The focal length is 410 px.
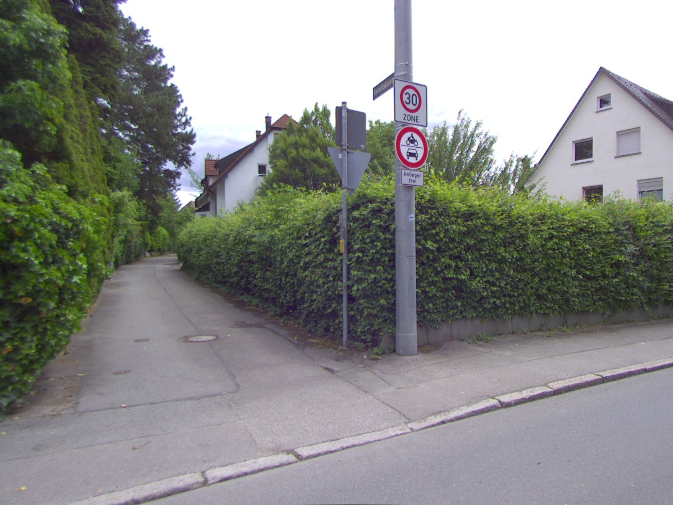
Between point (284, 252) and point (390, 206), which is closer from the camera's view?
point (390, 206)

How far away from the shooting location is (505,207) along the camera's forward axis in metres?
7.43

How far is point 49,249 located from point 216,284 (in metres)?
11.3

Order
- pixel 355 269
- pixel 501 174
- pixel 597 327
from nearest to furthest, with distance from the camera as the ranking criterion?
pixel 355 269 < pixel 597 327 < pixel 501 174

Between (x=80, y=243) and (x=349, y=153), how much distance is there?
3.86m

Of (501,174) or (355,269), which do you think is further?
(501,174)

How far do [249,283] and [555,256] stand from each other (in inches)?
294

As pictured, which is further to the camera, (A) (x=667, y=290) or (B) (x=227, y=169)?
(B) (x=227, y=169)

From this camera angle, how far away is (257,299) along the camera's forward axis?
1099 cm

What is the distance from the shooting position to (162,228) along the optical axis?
184ft

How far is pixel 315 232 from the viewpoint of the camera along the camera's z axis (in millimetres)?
7112

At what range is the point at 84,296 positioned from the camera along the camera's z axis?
5.03 m

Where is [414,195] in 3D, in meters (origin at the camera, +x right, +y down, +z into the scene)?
(1.26, -0.88, 6.60)

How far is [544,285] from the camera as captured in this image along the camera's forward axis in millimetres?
7860

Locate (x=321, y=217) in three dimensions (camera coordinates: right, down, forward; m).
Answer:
(-0.26, -0.58, 7.17)

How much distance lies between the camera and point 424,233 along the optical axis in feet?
21.1

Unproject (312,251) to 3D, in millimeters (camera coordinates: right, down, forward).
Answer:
(-415, -11, 7275)

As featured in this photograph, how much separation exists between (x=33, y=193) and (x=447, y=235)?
531 centimetres

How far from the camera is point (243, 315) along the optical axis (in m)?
9.41

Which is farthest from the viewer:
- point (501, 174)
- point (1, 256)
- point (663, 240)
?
point (501, 174)

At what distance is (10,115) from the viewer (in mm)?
4360

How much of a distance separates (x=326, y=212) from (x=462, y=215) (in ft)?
7.57

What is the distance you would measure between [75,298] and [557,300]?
8075mm
